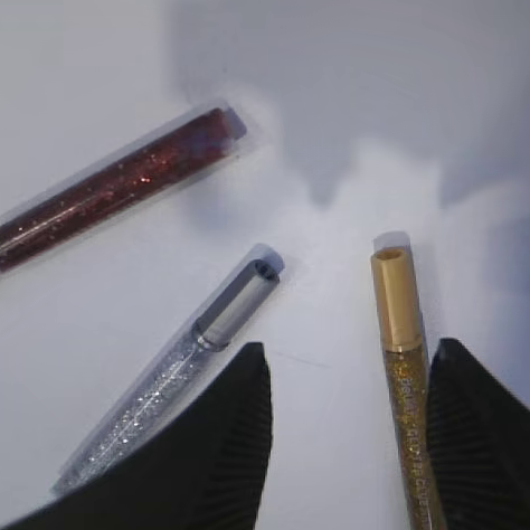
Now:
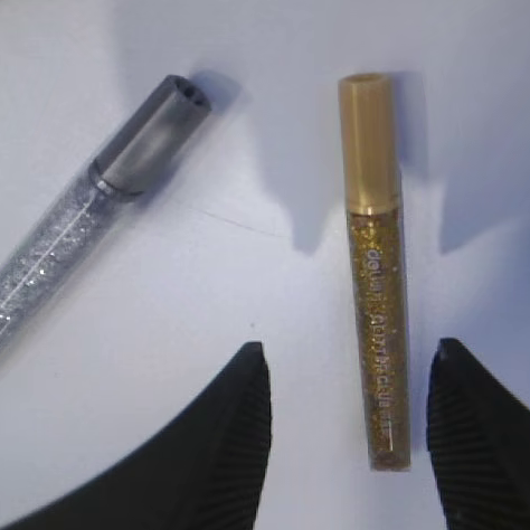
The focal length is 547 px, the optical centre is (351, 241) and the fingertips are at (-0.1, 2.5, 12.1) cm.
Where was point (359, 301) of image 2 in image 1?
[397, 418]
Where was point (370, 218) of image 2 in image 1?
[401, 354]
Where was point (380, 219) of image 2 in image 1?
[409, 354]
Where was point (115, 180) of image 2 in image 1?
[211, 337]
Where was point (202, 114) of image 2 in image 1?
[273, 285]
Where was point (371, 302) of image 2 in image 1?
[406, 418]
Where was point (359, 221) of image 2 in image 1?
[392, 356]
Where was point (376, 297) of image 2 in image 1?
[410, 415]
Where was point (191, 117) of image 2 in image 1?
[265, 289]
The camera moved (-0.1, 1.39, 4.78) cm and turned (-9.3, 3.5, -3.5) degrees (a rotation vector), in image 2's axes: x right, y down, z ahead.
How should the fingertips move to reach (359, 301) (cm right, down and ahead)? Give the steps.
Match in image 1: (397, 418)
Lens distortion: small
With the camera's turn undone = (397, 418) rotated by (9.3, -3.5, 3.5) degrees = (355, 325)
Parallax in y = 325 - 301 = 24 px
Pixels from centre = 325 - 241 = 84 px
Depth = (focal length * move down - pixels from centre * move ahead) / parallax = (547 * 1.39 - 84 * 4.78) / 24 = (760.33 - 401.52) / 24 = 358.81 / 24 = 15.0 cm
Right of the camera = (x - centre x) * depth / focal length = (359 - 351) * 15.0 / 547 = 0.2 cm
Down from the camera = (y - centre y) * depth / focal length = (301 - 241) * 15.0 / 547 = 1.6 cm
From the fingertips = (right, down, depth) - fingertips = (0.2, 1.6, 15.0) - (-0.1, 2.5, 12.1) = (0.3, -0.9, 2.9) cm
Is that point where the fingertips would close? no
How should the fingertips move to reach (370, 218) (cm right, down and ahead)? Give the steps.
Match in image 1: (401, 354)
Lens distortion: small
With the camera's turn undone = (401, 354) rotated by (9.3, -3.5, 3.5) degrees = (363, 265)
Parallax in y = 265 - 218 = 47 px
Pixels from centre = 265 - 241 = 24 px
Depth = (focal length * move down - pixels from centre * move ahead) / parallax = (547 * 1.39 - 24 * 4.78) / 47 = (760.33 - 114.72) / 47 = 645.61 / 47 = 13.7 cm
Right of the camera = (x - centre x) * depth / focal length = (370 - 351) * 13.7 / 547 = 0.5 cm
Down from the camera = (y - centre y) * depth / focal length = (218 - 241) * 13.7 / 547 = -0.6 cm
From the fingertips = (right, down, depth) - fingertips = (0.5, -0.6, 13.7) - (-0.1, 2.5, 12.1) = (0.6, -3.1, 1.6) cm
Is that point where the fingertips would close? no
